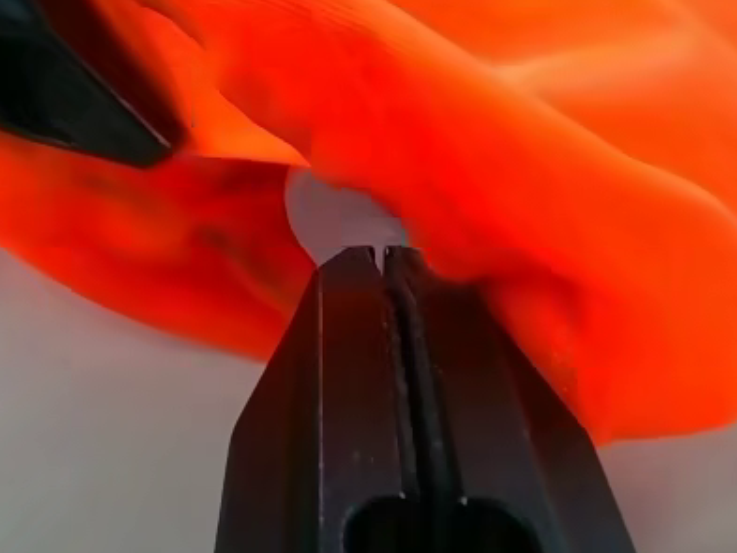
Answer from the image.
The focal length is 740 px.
Input: Distance of the orange pouch seen at (518,126) from the lens (millimeters)? Return JSON.
Output: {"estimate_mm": 67}
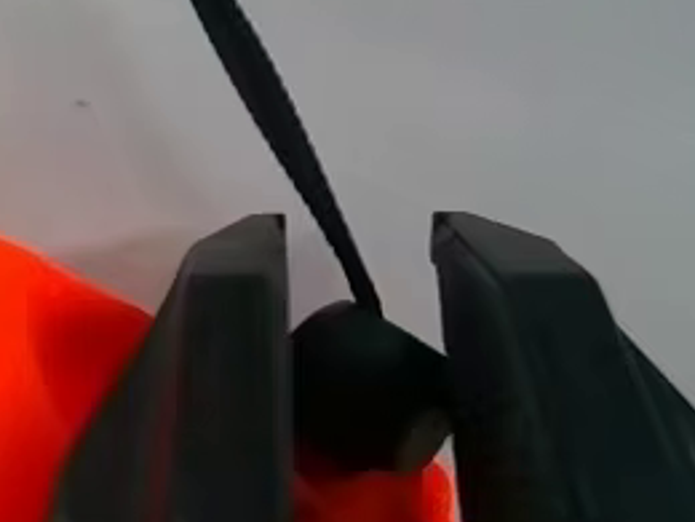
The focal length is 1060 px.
Input: Distance of the smooth black bead seen at (367,389) from the lens (millimeters)? Return JSON.
Output: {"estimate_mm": 91}
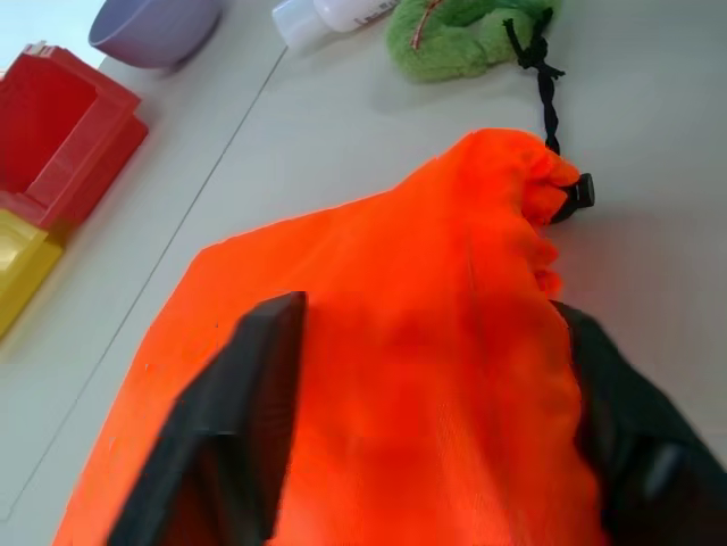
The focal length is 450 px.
Input: Distance of the point at (262,527) from the lens (millimeters)? Return JSON.
Output: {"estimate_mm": 69}
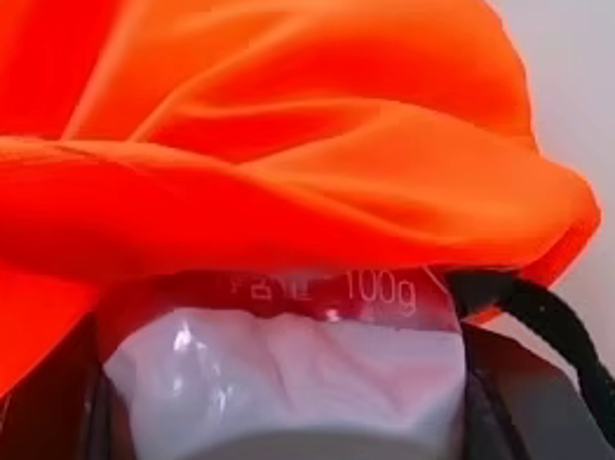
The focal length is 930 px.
Input: Distance of the white tube seen at (280,402) from the lens (millimeters)? Return JSON.
Output: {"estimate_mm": 69}
